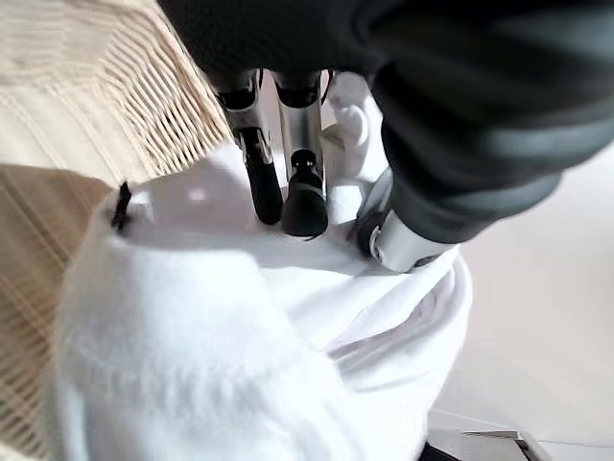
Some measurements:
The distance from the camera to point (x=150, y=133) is 10.2 inches.
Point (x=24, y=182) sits 7.5 inches from the camera.
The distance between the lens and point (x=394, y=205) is 3.7 inches.
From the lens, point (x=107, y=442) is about 3.7 inches away.
